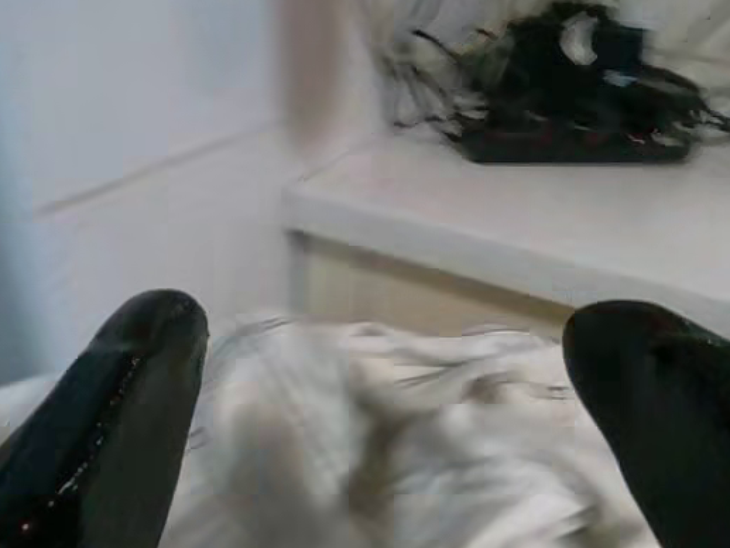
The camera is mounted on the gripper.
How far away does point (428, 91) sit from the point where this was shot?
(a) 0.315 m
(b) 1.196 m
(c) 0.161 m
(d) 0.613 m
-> (d) 0.613 m
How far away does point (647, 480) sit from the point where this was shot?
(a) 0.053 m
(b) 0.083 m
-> (b) 0.083 m
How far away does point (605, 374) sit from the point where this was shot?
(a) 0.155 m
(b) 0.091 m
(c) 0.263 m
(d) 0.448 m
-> (b) 0.091 m
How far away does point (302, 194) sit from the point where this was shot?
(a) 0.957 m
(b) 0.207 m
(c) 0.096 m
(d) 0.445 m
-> (d) 0.445 m
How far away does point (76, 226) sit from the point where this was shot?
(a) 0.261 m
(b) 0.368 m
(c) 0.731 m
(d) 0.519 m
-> (a) 0.261 m
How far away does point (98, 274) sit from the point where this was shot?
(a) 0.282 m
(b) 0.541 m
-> (a) 0.282 m
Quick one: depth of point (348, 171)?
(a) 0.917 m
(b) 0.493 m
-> (b) 0.493 m
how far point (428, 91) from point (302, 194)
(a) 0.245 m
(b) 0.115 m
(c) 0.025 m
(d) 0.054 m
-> (a) 0.245 m
